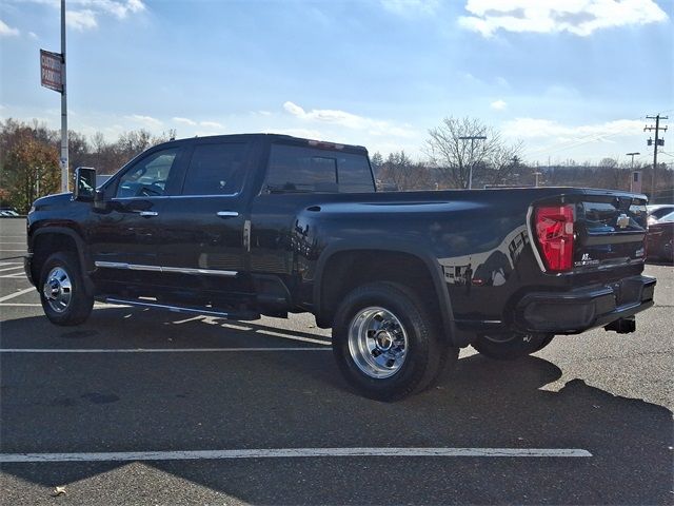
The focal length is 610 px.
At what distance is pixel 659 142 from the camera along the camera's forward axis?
6650 cm

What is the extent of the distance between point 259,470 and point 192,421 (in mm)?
943

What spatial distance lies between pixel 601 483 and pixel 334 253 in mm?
2410

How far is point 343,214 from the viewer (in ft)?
15.6

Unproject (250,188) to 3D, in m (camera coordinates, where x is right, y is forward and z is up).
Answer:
(-0.78, 5.54, 0.58)

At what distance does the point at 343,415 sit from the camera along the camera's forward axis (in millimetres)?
4301

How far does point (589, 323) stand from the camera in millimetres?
3996

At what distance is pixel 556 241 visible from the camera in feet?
12.9

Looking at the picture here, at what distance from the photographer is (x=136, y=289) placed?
21.0 ft

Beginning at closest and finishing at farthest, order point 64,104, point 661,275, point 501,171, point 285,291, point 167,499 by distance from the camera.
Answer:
point 167,499 → point 285,291 → point 661,275 → point 64,104 → point 501,171

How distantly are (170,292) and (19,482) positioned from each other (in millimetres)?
2951

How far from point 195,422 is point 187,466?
2.32 ft

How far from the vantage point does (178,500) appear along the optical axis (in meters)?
3.07

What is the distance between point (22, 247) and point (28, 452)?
1723 centimetres

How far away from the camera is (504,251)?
13.2ft

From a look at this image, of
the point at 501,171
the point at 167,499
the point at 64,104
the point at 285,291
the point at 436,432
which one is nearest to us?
the point at 167,499

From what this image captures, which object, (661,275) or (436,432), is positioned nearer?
(436,432)

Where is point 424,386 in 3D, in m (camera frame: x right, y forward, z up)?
(0.65, 4.50, -0.98)

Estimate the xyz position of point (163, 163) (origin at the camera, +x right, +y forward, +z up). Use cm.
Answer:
(-178, 629, 91)

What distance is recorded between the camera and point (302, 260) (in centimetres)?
506

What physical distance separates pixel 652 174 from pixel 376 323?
263 feet

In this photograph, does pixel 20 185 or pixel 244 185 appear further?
pixel 20 185

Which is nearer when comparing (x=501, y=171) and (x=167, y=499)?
(x=167, y=499)
